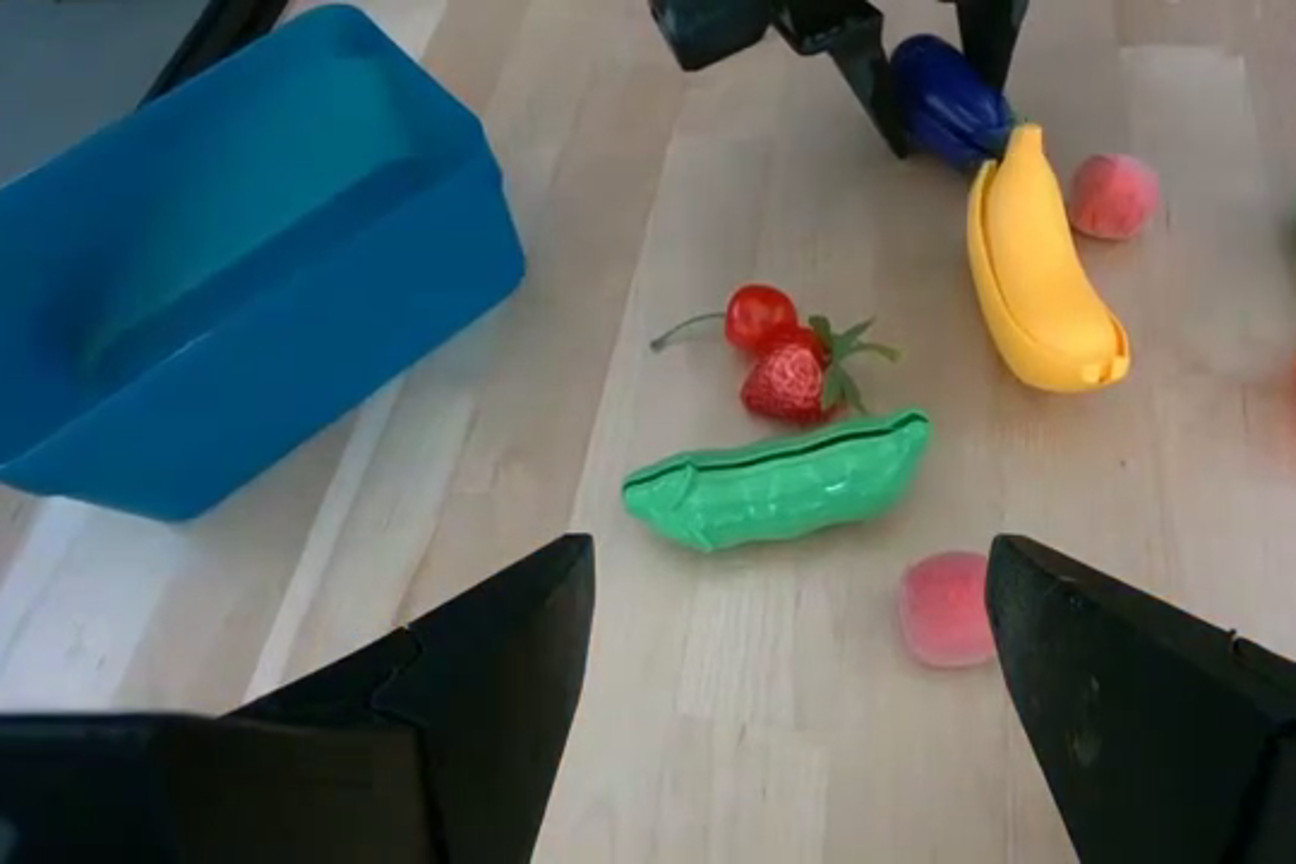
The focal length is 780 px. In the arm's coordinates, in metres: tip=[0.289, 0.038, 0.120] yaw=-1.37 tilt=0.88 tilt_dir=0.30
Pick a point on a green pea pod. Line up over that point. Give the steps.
Green pea pod: pixel (776, 476)
Spot straight below the gripper: (820, 729)
Offset right in the image ~ -0.008 m
Offset up in the image ~ 0.065 m
Image right, in the arm's axes = (cos(yaw), sin(yaw)) = (cos(-1.37), sin(-1.37)) = (0.199, -0.980)
Image up, in the arm's axes = (-sin(yaw), cos(yaw)) = (0.980, 0.199)
Move = offset right * image right + offset up * image up = -0.008 * (0.199, -0.980) + 0.065 * (0.980, 0.199) = (0.062, 0.021) m
New position = tip + move = (0.289, 0.038) + (0.062, 0.021) = (0.351, 0.059) m
Length of the move = sqrt(0.062**2 + 0.021**2) = 0.065 m
Lined up already (within 0.02 m)? 0.065 >= 0.02, so no
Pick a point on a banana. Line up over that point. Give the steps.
Banana: pixel (1035, 274)
Spot straight below the gripper: (820, 729)
Offset right in the image ~ 0.075 m
Offset up in the image ~ 0.126 m
Image right, in the arm's axes = (cos(yaw), sin(yaw)) = (cos(-1.37), sin(-1.37)) = (0.199, -0.980)
Image up, in the arm's axes = (-sin(yaw), cos(yaw)) = (0.980, 0.199)
Move = offset right * image right + offset up * image up = 0.075 * (0.199, -0.980) + 0.126 * (0.980, 0.199) = (0.138, -0.048) m
New position = tip + move = (0.289, 0.038) + (0.138, -0.048) = (0.427, -0.010) m
Length of the move = sqrt(0.138**2 + (-0.048)**2) = 0.146 m
Lined up already (within 0.02 m)? 0.146 >= 0.02, so no
